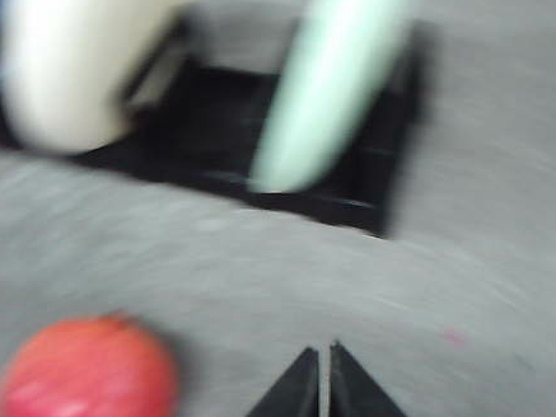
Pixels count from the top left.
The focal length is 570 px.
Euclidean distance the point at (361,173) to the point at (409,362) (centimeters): 12
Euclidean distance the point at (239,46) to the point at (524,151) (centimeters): 25
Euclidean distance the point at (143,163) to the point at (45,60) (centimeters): 11
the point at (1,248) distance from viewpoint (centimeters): 40
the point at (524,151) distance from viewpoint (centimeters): 39
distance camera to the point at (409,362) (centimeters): 31
